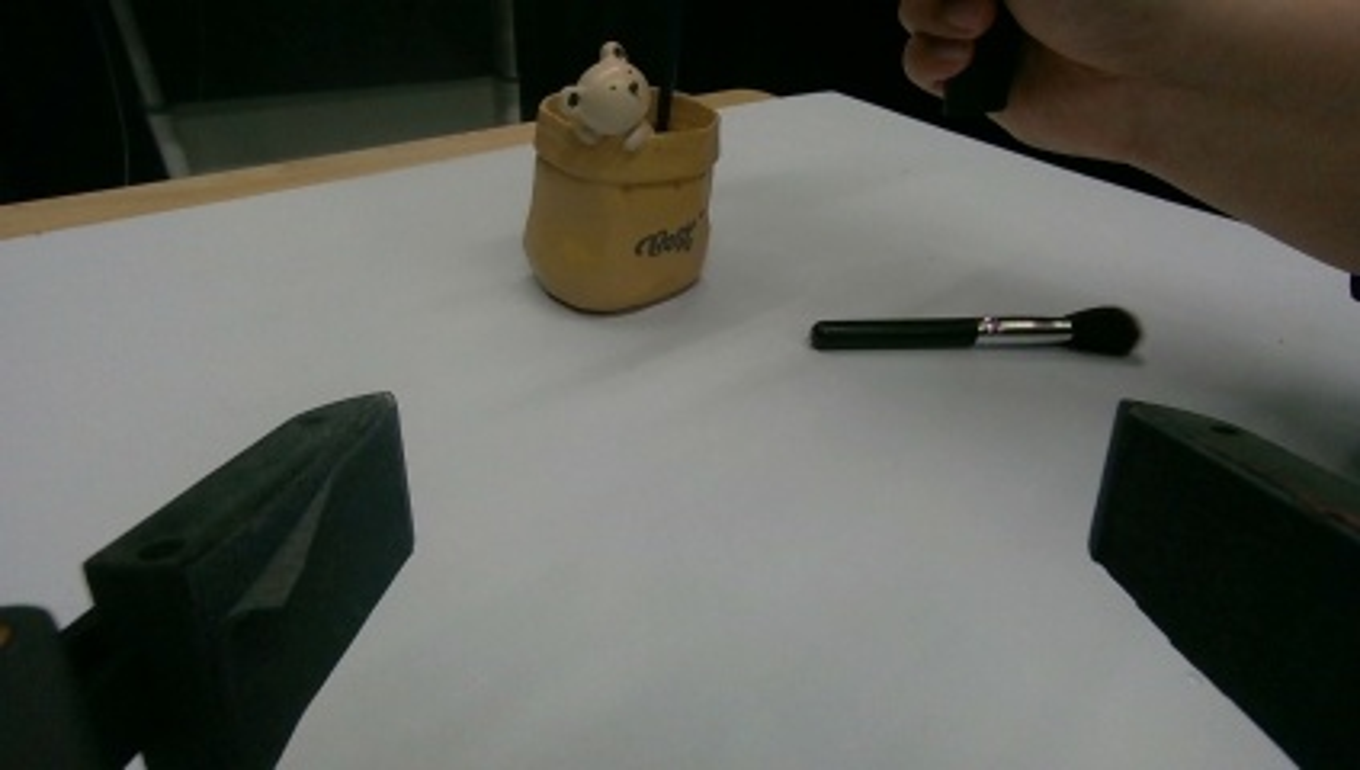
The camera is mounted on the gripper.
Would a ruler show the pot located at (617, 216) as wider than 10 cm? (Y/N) N
